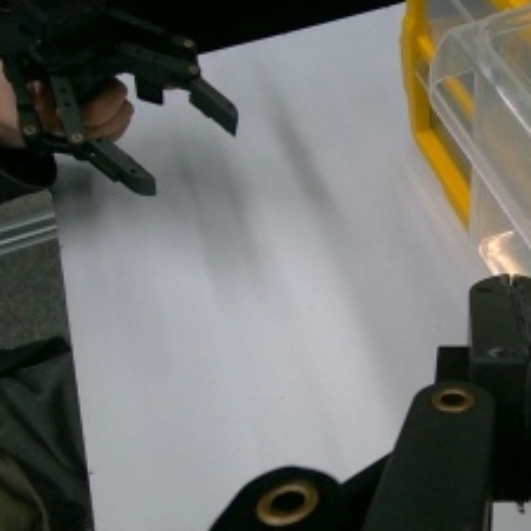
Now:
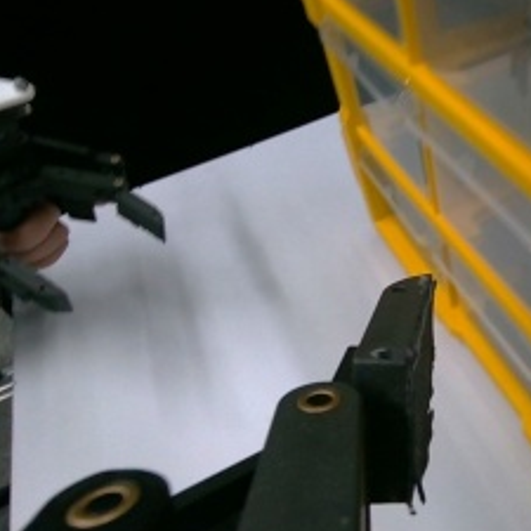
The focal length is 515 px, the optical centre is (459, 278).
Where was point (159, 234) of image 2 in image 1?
[229, 128]
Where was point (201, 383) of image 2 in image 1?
[253, 270]
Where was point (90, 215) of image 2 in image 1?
[159, 98]
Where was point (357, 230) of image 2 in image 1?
[399, 138]
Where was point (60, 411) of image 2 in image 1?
[120, 282]
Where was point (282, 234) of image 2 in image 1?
[324, 135]
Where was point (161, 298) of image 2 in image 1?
[208, 185]
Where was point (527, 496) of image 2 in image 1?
out of view
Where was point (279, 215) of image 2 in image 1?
[321, 115]
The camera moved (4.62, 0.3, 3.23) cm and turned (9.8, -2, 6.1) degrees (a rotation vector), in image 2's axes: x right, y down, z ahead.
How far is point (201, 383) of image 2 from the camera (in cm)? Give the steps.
In image 1: (253, 270)
Lens distortion: small
With the camera's turn undone = (253, 270) rotated by (-9.8, 2, -6.1) degrees = (276, 379)
Disparity in x = 276 - 201 = 75 px
Pixels from centre = 276 - 459 = -183 px
Depth = (focal length · move right - pixels from centre · move ahead) / disparity = (515 · 4.62 - (-183) · 3.23) / 75 = (2379.3 - (-591.09)) / 75 = 2970.39 / 75 = 39.6 cm
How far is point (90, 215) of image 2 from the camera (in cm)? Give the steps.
In image 1: (159, 98)
Lens distortion: small
With the camera's turn undone = (159, 98) rotated by (-9.8, 2, -6.1) degrees = (181, 224)
Disparity in x = 181 - 90 = 91 px
Pixels from centre = 181 - 459 = -278 px
Depth = (focal length · move right - pixels from centre · move ahead) / disparity = (515 · 4.62 - (-278) · 3.23) / 91 = (2379.3 - (-897.94)) / 91 = 3277.24 / 91 = 36.0 cm
